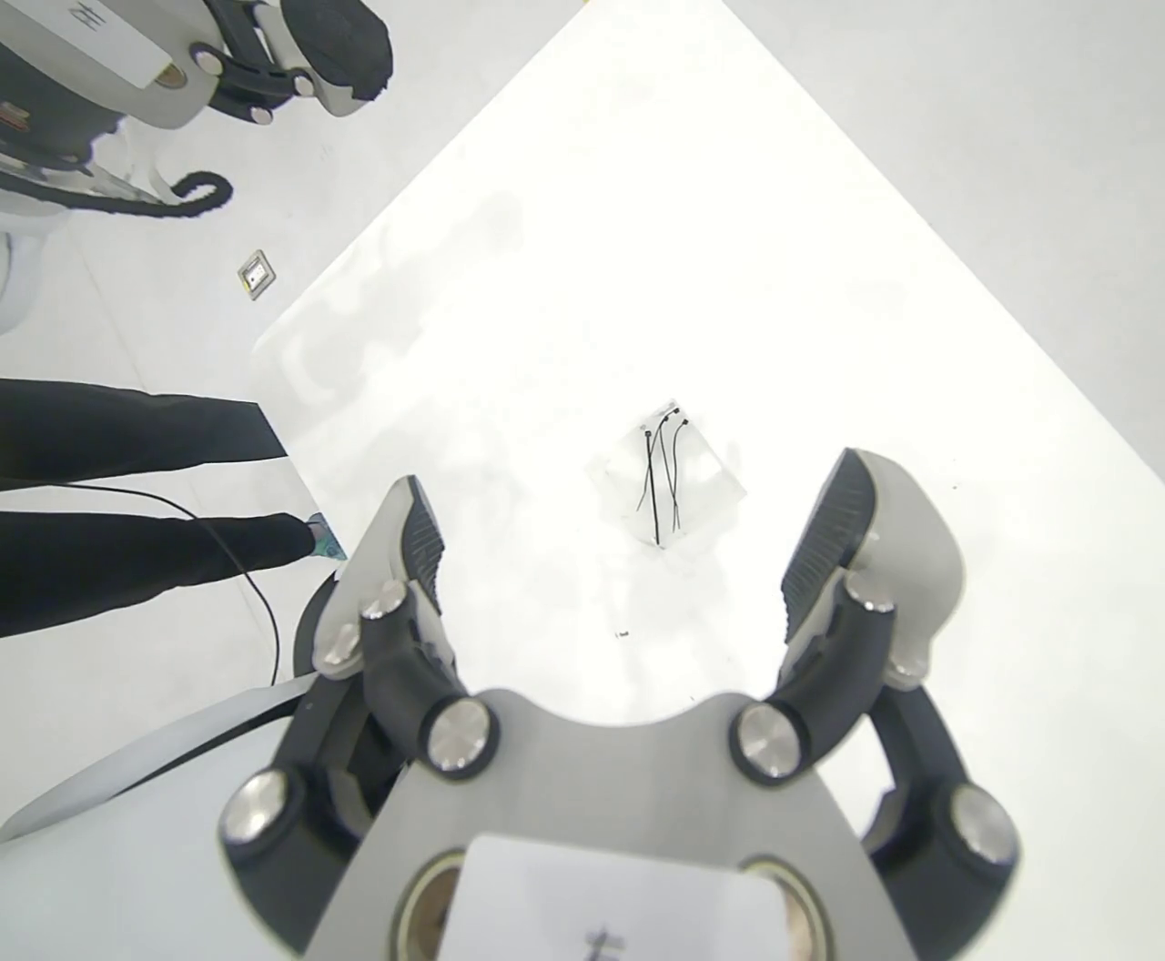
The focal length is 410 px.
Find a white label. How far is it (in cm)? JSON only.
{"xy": [528, 899], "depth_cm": 4.2}
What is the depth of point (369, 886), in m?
0.046
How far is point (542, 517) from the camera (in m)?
0.374
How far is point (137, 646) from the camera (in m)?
1.378
